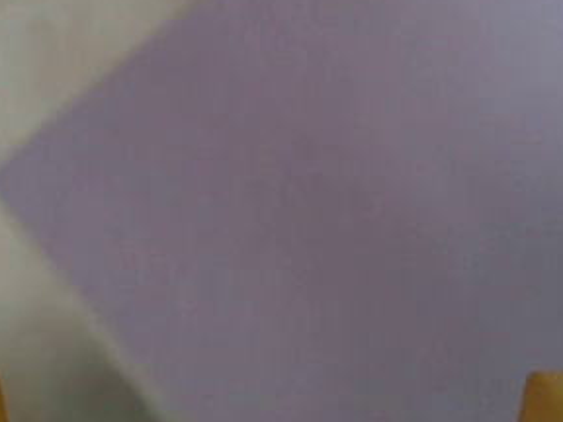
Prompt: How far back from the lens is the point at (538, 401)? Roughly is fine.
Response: Looks like 9 cm.

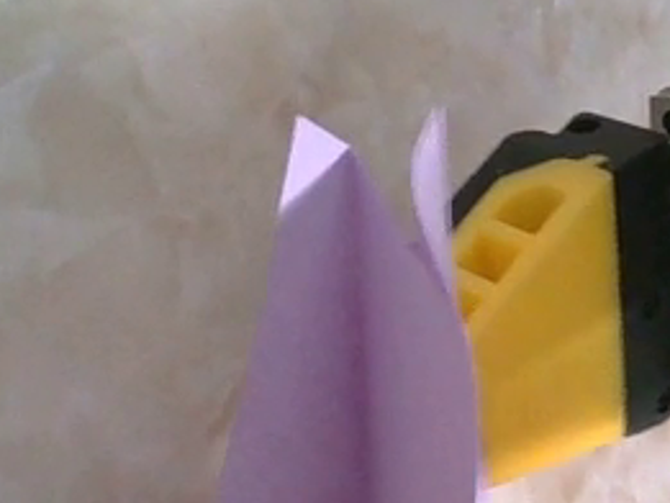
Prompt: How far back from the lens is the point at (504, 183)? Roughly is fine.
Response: Looks like 17 cm.

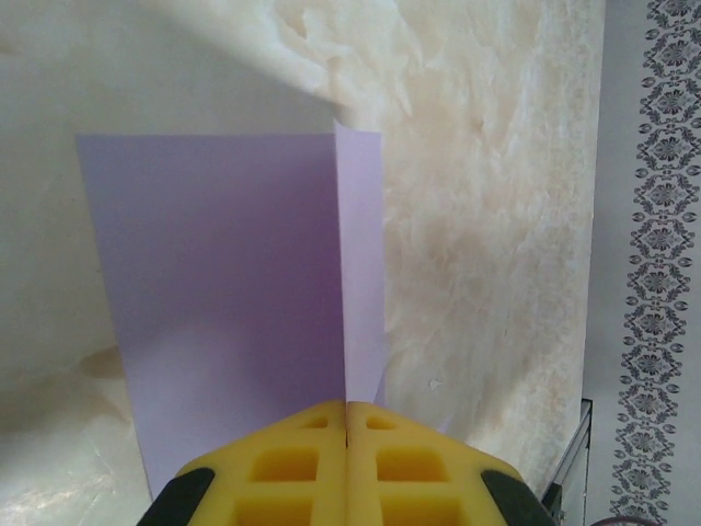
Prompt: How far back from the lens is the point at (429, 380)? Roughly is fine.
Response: Looks like 23 cm.

